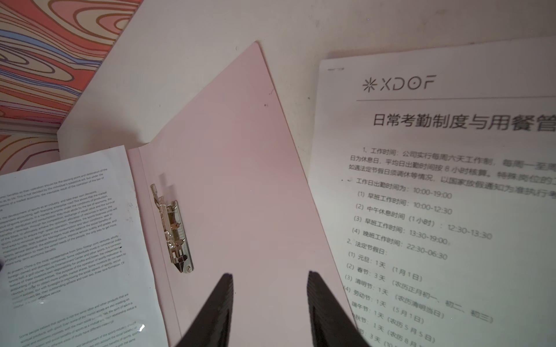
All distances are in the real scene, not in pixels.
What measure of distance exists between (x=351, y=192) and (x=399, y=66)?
95 mm

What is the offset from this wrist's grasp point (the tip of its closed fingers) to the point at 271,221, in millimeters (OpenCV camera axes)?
(5, -3, 112)

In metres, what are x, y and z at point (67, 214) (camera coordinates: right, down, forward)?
(-0.308, 0.059, 0.300)

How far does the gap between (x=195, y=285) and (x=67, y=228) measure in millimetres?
217

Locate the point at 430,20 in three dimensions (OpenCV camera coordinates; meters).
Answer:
(0.112, -0.098, 0.133)

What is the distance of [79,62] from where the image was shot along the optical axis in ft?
1.44

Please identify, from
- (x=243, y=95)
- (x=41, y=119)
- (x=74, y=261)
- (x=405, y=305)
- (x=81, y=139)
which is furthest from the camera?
(x=41, y=119)

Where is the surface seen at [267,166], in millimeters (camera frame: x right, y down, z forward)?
(0, -6, 206)

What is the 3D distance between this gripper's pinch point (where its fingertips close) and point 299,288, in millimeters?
118

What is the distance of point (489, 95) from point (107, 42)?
59.6 centimetres

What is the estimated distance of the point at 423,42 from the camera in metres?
0.14

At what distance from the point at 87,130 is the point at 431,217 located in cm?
65.1

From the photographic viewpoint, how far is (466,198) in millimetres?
127

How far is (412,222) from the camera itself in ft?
0.47

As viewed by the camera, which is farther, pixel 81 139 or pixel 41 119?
pixel 41 119

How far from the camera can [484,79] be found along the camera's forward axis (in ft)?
0.40

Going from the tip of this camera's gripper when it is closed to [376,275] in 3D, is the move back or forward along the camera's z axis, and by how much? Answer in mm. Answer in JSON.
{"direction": "forward", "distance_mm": 63}

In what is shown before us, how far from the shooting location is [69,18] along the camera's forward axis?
0.35 m

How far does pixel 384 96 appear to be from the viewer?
14.9 cm

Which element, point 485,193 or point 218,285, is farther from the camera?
point 485,193

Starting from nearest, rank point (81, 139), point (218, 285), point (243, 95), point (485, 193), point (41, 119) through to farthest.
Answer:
point (218, 285) < point (485, 193) < point (243, 95) < point (81, 139) < point (41, 119)

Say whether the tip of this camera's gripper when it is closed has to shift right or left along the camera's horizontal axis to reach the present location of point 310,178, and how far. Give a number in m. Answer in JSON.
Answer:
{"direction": "right", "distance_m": 0.041}

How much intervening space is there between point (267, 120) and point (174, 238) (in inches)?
8.69

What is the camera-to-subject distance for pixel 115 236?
31.5 cm

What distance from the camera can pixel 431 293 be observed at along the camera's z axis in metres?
0.14

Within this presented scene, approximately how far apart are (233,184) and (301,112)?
0.11 m
